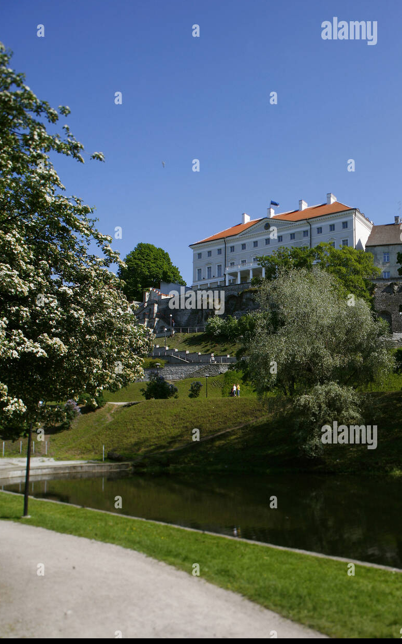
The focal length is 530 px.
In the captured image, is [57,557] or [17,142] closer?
[17,142]

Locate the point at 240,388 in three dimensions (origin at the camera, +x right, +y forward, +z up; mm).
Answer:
(3664, 49559, -6230)

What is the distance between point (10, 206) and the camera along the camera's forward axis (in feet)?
35.3

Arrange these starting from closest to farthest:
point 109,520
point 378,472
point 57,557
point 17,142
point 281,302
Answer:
1. point 17,142
2. point 57,557
3. point 109,520
4. point 378,472
5. point 281,302

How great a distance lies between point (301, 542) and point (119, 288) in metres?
7.99

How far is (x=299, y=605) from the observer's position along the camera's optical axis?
301 inches

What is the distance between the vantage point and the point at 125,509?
61.6 ft

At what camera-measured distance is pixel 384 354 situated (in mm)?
32453

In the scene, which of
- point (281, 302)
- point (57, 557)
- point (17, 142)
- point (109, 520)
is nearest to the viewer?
point (17, 142)

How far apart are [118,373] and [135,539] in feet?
13.0

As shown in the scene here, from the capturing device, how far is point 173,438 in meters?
38.4

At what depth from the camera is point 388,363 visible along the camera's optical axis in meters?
32.5

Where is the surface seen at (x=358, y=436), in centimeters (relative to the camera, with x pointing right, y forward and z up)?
(977, 3298, -709)

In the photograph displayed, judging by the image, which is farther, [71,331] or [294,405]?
[294,405]

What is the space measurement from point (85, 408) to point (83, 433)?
4.80m

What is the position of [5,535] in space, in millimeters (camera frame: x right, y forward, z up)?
(-4648, 12608, -5094)

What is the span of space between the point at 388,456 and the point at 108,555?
23.1 m

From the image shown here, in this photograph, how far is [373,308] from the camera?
65.7 m

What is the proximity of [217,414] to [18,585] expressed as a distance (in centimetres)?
3294

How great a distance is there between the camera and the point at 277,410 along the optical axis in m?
32.1

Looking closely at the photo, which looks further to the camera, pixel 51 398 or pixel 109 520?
pixel 109 520

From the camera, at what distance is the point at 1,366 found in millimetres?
10916

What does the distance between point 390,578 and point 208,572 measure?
3.20m
